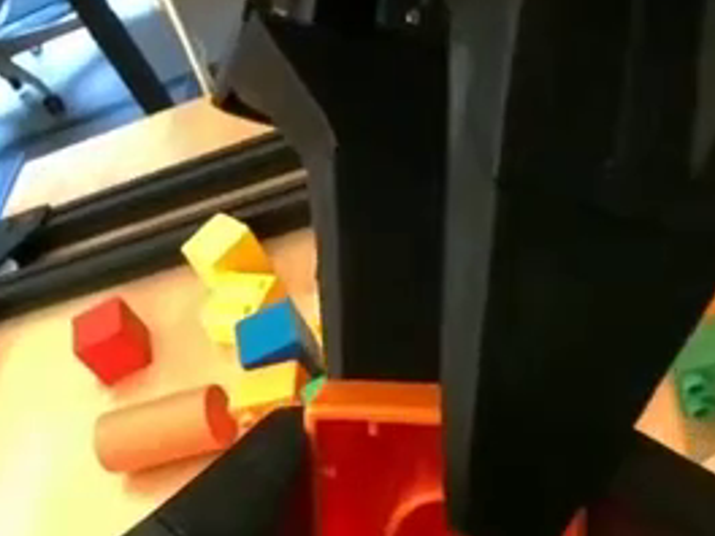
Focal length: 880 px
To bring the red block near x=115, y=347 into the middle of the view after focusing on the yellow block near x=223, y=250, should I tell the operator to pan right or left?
left
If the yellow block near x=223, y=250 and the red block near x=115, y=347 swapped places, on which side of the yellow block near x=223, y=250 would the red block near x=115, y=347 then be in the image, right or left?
right
